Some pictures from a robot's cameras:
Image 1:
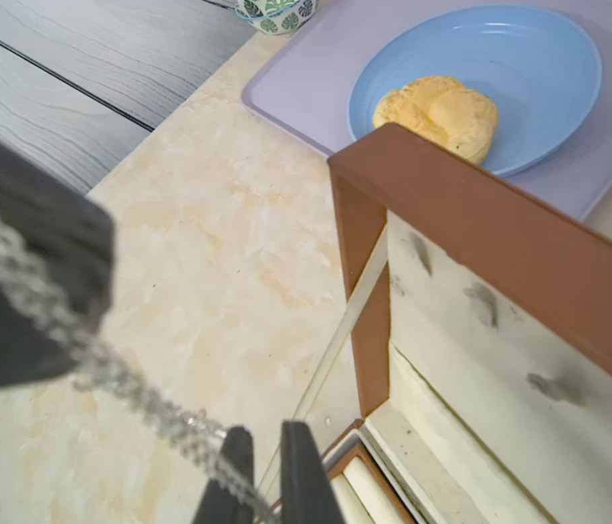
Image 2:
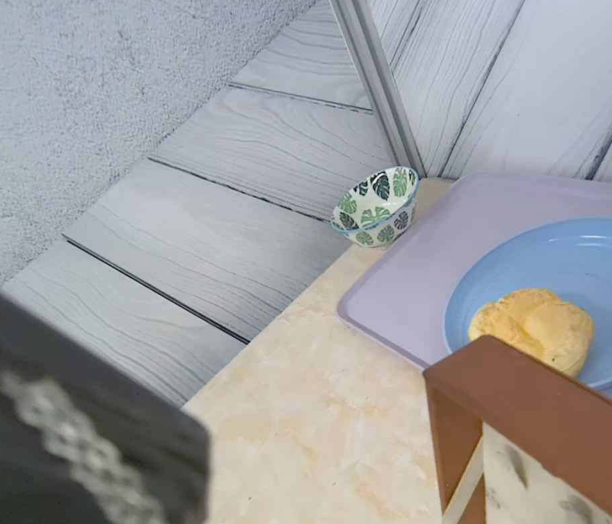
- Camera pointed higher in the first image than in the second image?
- No.
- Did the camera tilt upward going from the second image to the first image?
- No.
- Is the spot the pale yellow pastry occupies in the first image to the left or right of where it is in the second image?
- Left.
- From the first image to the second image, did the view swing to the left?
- Yes.
